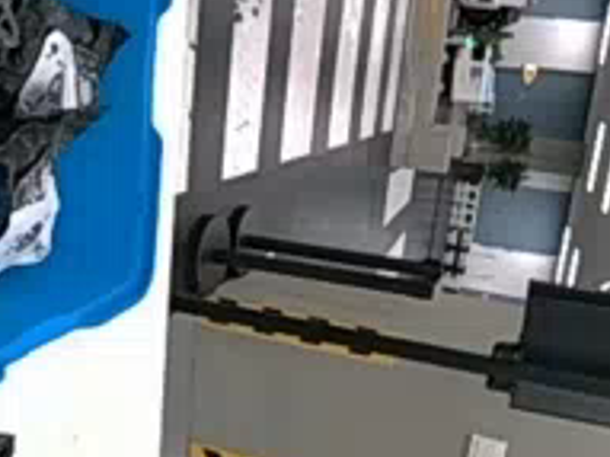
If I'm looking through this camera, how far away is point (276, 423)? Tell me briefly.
Approximately 2.73 m.

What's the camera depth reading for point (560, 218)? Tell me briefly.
About 10.88 m.

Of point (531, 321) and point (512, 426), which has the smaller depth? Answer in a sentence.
The nearer one is point (531, 321).

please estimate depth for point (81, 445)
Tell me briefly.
Roughly 0.58 m.

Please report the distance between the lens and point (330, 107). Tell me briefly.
Close to 4.25 m.

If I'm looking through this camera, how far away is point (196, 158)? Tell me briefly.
About 2.53 m.

